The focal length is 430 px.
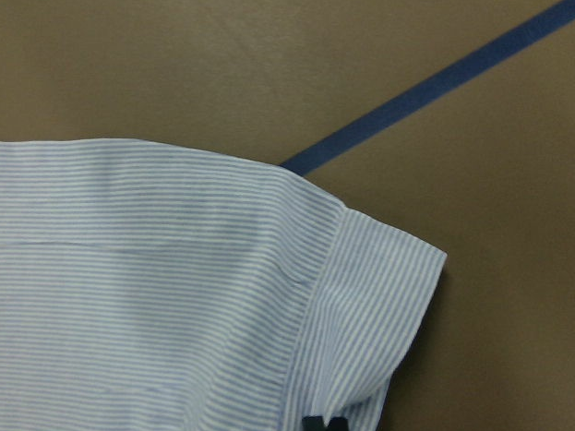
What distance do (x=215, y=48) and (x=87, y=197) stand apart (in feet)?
0.310

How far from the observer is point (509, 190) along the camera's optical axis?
0.582 ft

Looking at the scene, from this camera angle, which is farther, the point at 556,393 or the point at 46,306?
the point at 46,306

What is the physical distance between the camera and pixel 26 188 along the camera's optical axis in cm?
21.2

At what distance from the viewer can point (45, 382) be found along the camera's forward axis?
0.202 metres

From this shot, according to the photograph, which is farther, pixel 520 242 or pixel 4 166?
pixel 4 166

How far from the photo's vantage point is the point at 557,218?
174mm

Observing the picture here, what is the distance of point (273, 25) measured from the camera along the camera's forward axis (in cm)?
19.8

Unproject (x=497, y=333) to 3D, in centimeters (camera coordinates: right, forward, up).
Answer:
(8.6, 17.6, -4.9)

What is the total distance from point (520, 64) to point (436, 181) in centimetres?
6.1

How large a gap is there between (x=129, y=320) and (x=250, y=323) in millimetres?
61

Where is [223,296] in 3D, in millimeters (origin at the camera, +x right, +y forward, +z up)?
(-28, 187, -36)

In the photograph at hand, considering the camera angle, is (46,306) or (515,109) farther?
(46,306)

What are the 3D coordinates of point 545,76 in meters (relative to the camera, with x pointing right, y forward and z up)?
(0.108, 0.178, 0.059)

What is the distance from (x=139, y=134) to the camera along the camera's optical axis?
8.10 inches

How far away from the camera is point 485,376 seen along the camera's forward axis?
0.574 ft

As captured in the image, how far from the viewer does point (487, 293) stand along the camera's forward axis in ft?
0.580

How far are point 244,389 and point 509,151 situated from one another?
0.478 ft

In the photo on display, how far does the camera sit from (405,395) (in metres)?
0.179
